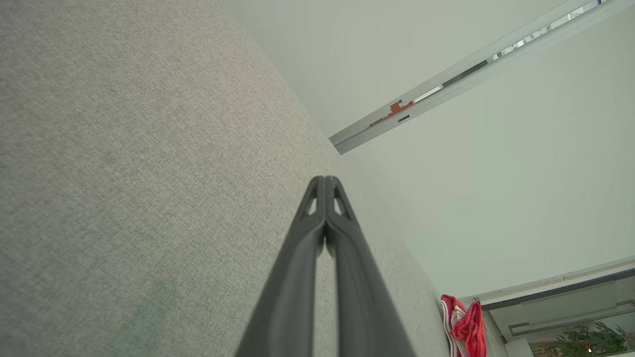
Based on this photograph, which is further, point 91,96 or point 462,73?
point 462,73

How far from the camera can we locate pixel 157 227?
0.16 meters

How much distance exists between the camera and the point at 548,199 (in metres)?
0.79

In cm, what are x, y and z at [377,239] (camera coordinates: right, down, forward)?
(10.7, 10.7, 42.9)

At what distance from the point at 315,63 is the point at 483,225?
0.84m

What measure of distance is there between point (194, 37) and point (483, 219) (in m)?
1.03

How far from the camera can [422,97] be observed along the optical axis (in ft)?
2.25

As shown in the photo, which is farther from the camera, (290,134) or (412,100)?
(412,100)

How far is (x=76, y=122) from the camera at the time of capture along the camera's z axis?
0.14 meters

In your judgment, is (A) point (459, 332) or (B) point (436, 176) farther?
(B) point (436, 176)

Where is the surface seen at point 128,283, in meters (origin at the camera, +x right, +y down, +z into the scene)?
(-0.107, 0.060, 0.135)

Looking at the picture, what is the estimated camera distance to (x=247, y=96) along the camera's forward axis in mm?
292

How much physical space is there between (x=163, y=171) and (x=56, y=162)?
57 millimetres

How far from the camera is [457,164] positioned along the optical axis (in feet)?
2.56

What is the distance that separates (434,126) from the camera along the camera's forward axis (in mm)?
725

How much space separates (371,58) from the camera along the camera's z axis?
2.123ft

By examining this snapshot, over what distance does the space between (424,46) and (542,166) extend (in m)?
0.54

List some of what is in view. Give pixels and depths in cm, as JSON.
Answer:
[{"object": "garment", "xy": [464, 325], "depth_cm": 53.8}]
